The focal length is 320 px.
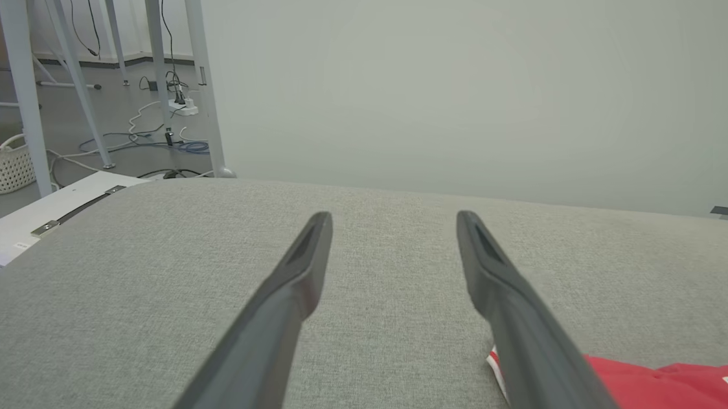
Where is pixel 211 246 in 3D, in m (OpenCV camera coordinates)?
(-0.151, 0.042, 0.322)

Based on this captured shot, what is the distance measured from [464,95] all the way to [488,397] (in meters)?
0.525

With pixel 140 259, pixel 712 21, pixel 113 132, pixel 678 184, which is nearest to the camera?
pixel 140 259

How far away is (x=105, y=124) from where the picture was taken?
1.610m

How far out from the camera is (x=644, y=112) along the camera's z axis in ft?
1.900

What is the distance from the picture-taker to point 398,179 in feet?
2.310

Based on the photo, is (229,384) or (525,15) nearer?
(229,384)

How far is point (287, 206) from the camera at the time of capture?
39.3 cm

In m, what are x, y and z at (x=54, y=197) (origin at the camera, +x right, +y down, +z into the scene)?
(-0.701, -0.017, 0.725)

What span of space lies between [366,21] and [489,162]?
0.369 metres

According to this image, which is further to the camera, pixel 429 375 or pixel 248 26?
pixel 248 26

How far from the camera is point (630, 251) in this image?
1.168 ft

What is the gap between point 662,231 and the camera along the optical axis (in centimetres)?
41.3

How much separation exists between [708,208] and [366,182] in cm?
81.8

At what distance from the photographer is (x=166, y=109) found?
1507 millimetres

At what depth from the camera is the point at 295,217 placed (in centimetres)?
37.1

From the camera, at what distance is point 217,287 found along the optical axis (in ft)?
0.910

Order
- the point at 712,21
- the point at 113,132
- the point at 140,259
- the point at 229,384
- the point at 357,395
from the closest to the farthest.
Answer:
the point at 229,384
the point at 357,395
the point at 140,259
the point at 712,21
the point at 113,132

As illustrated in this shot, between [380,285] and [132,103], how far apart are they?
2.223 m

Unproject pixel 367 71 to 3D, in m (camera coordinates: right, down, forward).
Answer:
(0.007, -0.249, 0.587)

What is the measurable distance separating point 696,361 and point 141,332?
1.429 ft

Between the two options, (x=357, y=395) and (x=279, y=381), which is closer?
(x=279, y=381)

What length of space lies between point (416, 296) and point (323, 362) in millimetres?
96
